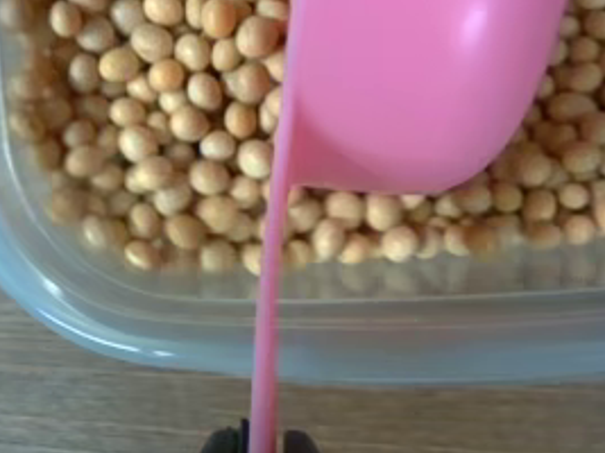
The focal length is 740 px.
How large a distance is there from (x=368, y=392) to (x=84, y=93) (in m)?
0.100

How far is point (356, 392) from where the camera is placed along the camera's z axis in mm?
186

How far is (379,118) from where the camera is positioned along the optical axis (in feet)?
0.324

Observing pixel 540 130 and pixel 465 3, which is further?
pixel 540 130

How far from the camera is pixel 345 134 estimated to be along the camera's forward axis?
0.100 metres

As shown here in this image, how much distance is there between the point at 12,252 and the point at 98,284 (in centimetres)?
1.4

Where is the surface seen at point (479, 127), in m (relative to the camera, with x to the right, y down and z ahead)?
(0.024, -0.013, 0.100)

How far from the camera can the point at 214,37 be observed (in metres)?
0.140

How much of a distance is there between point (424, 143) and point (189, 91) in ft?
0.197

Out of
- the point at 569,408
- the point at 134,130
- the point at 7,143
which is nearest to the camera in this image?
the point at 7,143

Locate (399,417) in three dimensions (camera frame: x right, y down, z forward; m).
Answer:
(0.024, 0.047, 0.185)

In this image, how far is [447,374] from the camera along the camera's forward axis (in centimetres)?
10.9

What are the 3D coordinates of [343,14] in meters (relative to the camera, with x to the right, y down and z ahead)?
(0.005, -0.027, 0.095)

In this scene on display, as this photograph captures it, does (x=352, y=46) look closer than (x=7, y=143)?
Yes

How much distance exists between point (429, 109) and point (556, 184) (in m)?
0.051

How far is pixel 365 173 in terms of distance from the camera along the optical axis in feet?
0.341

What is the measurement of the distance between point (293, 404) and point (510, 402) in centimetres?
5.3

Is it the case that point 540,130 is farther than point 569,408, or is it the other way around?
point 569,408

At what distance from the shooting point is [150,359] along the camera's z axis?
0.115m

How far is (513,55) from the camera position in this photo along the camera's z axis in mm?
96

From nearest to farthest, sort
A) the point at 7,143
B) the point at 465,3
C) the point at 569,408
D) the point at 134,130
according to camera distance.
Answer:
the point at 465,3 → the point at 7,143 → the point at 134,130 → the point at 569,408

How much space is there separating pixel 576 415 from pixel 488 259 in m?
0.064

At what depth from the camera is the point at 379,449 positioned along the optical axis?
187mm
